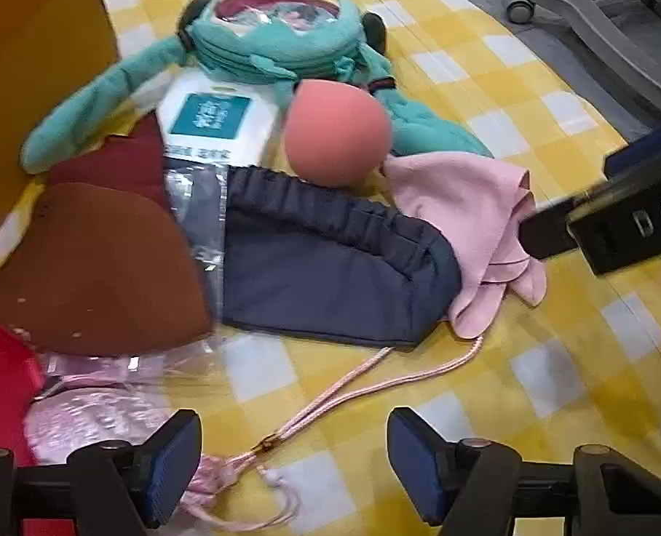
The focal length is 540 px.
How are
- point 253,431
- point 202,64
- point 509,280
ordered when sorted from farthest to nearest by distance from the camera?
point 202,64
point 509,280
point 253,431

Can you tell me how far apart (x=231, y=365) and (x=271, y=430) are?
3.4 centimetres

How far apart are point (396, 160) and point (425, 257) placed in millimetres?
50

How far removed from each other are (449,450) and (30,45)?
28.3 cm

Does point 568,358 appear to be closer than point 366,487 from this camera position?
No

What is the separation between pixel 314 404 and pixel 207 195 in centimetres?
10.4

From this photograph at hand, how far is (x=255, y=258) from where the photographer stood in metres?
0.25

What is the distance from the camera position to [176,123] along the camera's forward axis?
27.5 cm

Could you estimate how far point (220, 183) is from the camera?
240 mm

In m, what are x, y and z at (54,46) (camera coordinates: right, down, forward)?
(-0.155, -0.130, 0.263)

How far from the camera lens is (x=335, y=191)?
0.829 ft

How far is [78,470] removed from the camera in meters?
0.09

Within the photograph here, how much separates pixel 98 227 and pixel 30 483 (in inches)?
6.77

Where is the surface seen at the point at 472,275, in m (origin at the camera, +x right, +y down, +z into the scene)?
(0.062, 0.003, 0.231)

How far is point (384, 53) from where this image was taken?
0.30 meters

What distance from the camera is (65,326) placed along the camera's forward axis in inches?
8.62

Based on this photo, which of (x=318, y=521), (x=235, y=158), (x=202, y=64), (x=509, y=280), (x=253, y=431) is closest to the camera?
(x=318, y=521)

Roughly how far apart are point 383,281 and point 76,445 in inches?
5.70

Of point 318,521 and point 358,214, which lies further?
point 358,214

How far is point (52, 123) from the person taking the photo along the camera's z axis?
0.864 ft

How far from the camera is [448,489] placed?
95 mm

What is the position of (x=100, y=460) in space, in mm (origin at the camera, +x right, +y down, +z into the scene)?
(-43, 36, 90)
